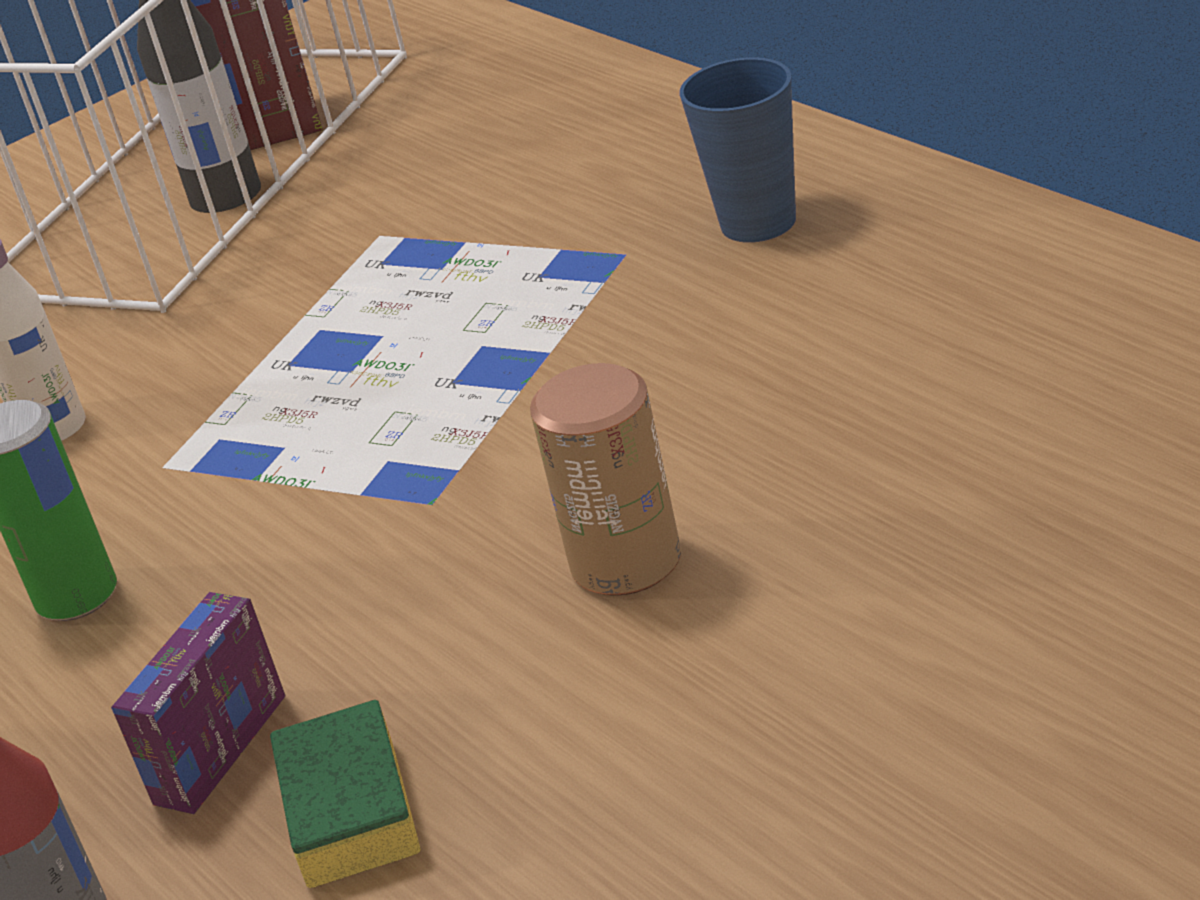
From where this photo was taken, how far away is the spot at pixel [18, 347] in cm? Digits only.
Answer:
145
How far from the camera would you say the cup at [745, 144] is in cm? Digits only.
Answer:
149
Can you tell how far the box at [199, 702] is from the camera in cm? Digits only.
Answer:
116
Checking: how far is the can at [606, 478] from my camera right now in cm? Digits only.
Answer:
119
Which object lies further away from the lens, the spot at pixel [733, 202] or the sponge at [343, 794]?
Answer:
spot at pixel [733, 202]
